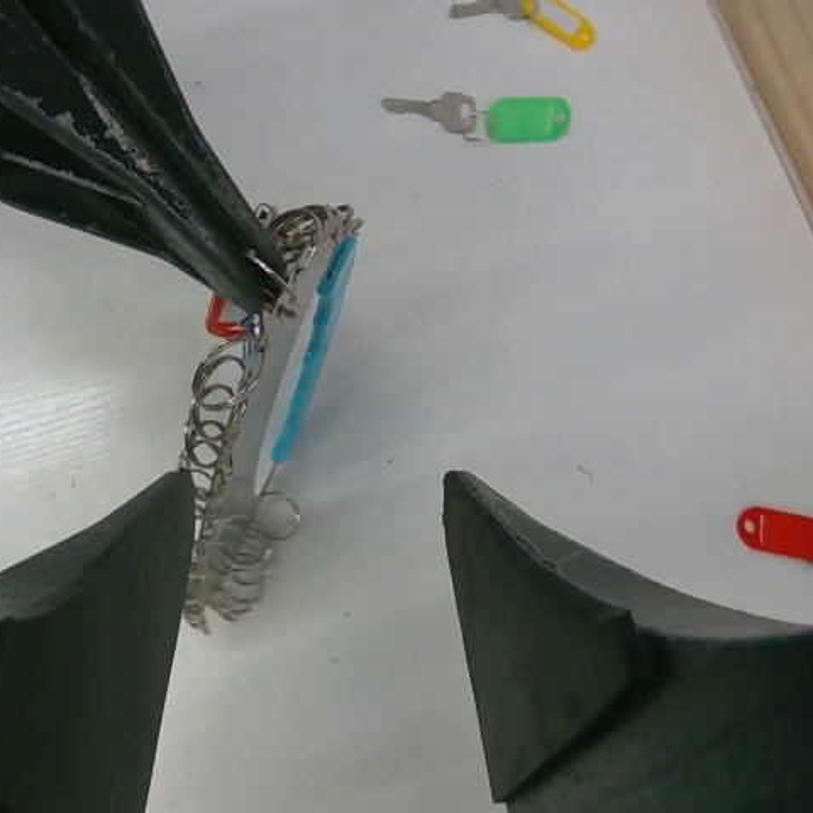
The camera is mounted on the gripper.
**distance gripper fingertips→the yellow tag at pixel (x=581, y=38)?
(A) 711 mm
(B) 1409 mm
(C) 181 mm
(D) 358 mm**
(D) 358 mm

